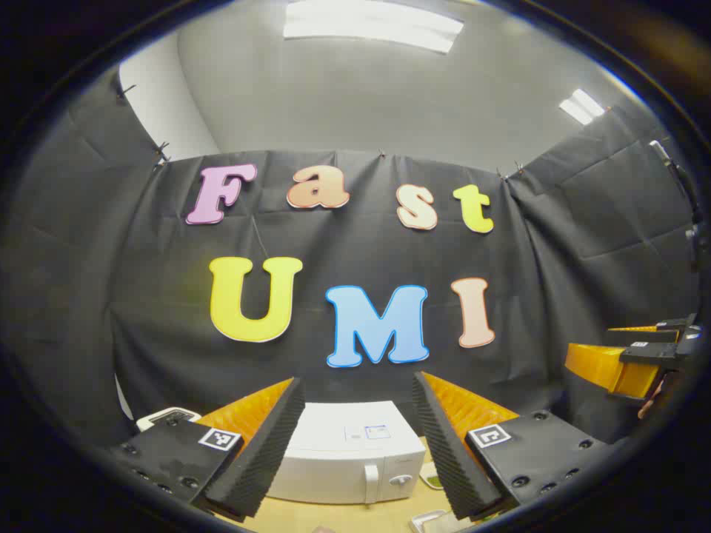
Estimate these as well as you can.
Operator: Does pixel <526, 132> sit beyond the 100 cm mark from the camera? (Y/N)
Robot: Y
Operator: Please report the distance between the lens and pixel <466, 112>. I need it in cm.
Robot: 158 cm
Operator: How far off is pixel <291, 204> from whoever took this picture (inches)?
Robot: 35 in
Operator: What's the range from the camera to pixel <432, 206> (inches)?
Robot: 39 in
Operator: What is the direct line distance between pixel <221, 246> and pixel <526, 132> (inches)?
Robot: 112 in
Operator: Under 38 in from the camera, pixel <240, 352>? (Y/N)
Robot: Y
